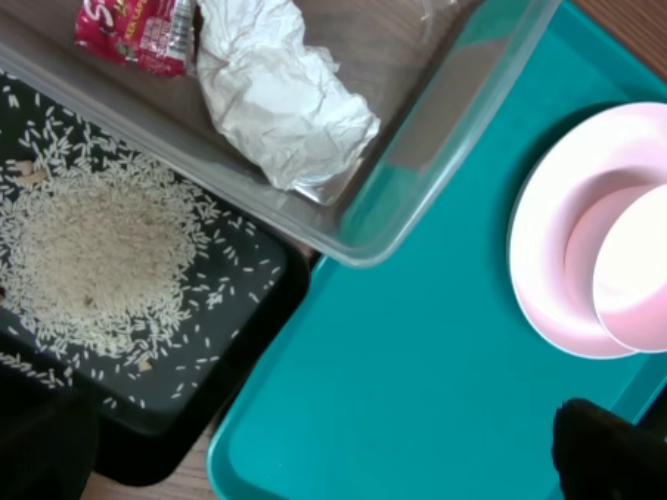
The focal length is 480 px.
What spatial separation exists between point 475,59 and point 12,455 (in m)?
0.258

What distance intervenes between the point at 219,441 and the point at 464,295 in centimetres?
20.3

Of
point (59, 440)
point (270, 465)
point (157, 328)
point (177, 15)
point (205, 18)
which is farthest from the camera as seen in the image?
point (270, 465)

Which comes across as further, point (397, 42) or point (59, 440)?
point (397, 42)

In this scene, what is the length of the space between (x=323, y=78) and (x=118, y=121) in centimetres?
10.6

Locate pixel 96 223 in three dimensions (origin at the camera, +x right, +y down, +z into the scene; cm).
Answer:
(-14.5, -1.6, 29.1)

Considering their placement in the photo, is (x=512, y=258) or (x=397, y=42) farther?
(x=512, y=258)

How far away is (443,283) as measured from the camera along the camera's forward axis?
1.130ft

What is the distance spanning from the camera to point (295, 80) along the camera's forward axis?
248 mm

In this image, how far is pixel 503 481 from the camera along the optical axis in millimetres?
399

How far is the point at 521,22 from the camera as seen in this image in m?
0.220

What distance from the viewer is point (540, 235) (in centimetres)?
33.5

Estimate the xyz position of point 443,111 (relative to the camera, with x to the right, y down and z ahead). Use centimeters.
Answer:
(5.8, -7.4, 25.5)

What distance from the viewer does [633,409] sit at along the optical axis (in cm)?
39.5

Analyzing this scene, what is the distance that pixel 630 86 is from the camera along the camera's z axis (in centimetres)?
33.2

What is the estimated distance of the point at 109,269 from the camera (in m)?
0.299

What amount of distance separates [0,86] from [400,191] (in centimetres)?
23.1

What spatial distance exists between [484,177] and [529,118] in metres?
0.050

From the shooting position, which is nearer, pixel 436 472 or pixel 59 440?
pixel 59 440

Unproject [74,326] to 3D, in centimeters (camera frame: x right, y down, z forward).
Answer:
(-16.6, 4.9, 30.5)

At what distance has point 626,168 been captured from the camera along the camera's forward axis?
33.7 cm

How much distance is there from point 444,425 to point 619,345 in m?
0.144

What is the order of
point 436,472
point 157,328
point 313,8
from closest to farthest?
point 313,8, point 157,328, point 436,472
